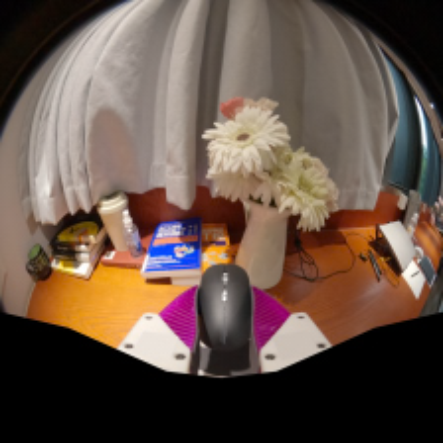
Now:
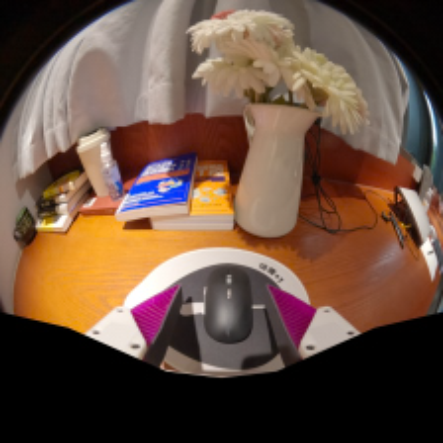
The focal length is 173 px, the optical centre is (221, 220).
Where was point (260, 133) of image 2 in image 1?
[254, 222]
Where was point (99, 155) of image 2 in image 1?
[121, 220]
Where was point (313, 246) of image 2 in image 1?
[294, 293]
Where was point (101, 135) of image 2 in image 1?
[121, 201]
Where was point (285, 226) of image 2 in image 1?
[273, 281]
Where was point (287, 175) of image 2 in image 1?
[274, 248]
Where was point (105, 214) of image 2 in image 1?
[127, 268]
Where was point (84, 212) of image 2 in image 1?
[104, 263]
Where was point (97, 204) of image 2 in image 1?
[118, 258]
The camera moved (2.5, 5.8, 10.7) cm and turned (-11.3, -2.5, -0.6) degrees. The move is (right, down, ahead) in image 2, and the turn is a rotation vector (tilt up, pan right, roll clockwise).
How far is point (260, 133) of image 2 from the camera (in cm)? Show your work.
Same point in image 1: (254, 222)
Lens distortion: too large to triangulate
Depth by eye ≈ 21.8 cm
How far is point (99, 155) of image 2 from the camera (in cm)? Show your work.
Same point in image 1: (121, 220)
Lens distortion: too large to triangulate
Depth by eye ≈ 28.3 cm
